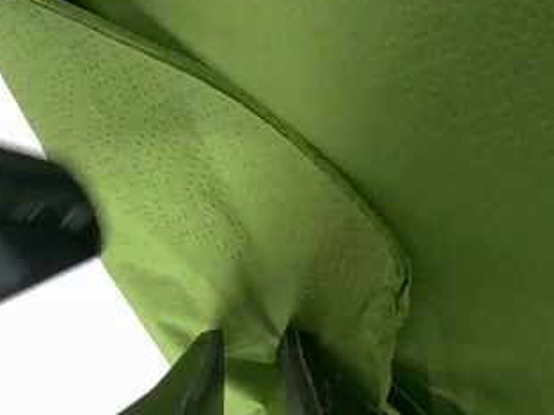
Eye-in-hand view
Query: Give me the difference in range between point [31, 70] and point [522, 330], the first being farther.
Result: Approx. 31 mm.
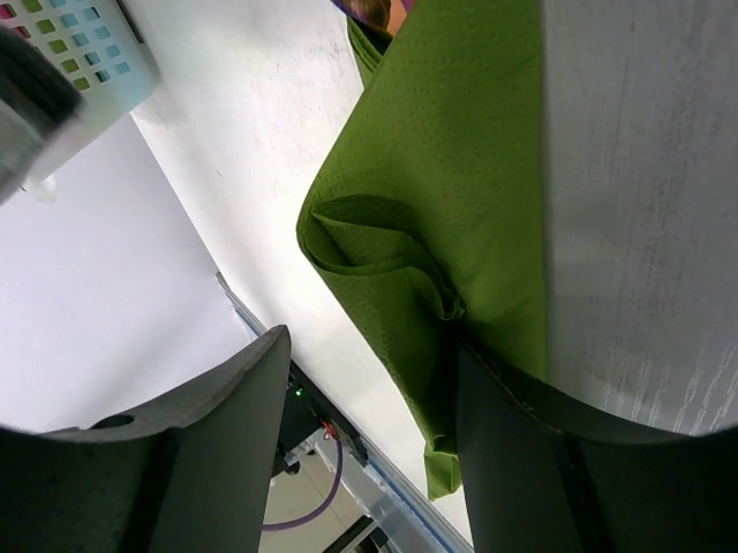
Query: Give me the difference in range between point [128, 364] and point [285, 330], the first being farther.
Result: Approx. 572 mm.
